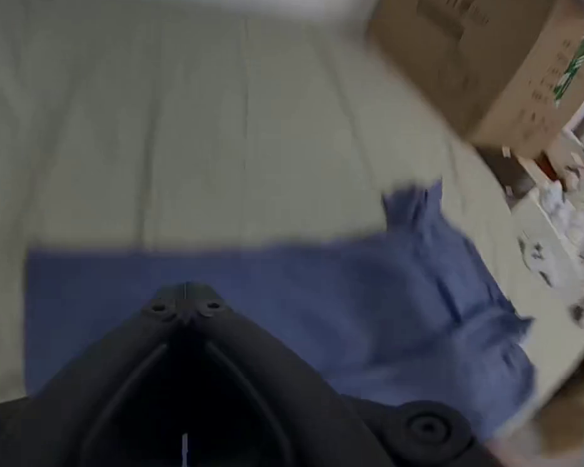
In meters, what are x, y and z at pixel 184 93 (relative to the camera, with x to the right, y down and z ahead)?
(-0.163, -0.217, 0.504)

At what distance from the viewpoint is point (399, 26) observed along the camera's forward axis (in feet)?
3.262

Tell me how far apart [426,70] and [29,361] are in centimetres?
108.5

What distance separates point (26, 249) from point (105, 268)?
0.265ft

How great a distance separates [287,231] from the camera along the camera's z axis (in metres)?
0.436

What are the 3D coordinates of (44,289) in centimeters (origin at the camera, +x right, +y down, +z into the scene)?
(-21.5, 6.3, 26.7)

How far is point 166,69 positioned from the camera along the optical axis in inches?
20.56

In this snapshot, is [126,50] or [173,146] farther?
[126,50]

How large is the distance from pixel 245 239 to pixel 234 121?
209 millimetres

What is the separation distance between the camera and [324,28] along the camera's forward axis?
966 millimetres

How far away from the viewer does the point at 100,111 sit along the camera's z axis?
40.8 cm

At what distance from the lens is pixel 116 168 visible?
1.223 ft

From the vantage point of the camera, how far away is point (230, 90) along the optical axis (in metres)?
0.557

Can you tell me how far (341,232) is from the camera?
1.565 ft

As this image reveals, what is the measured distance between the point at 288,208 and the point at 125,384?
397 millimetres

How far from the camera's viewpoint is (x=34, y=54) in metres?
0.412

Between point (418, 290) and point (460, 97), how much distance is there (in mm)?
623

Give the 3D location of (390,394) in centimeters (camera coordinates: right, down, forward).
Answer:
(11.4, 17.6, 36.9)

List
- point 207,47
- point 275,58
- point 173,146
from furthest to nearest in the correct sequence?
point 275,58 → point 207,47 → point 173,146

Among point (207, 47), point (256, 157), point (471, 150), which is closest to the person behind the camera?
point (256, 157)

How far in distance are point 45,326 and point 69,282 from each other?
0.160ft

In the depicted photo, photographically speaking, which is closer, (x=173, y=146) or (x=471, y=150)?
(x=173, y=146)

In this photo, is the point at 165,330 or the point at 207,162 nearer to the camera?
the point at 165,330
